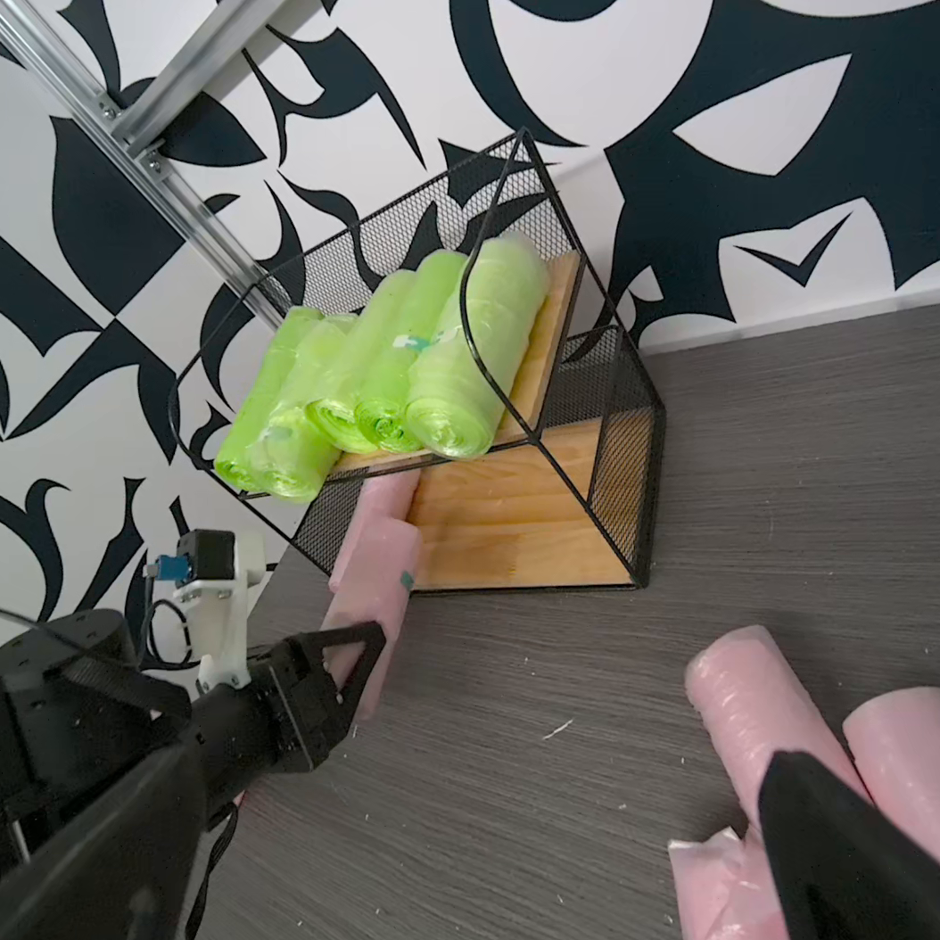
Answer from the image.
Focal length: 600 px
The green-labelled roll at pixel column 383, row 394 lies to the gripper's left.
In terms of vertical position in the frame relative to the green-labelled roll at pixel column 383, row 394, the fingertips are further down.
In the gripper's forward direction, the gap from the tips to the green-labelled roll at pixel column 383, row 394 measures 26.6 cm.
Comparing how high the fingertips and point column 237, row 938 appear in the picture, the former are higher.
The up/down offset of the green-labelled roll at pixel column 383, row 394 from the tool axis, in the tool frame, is 4.9 cm down.
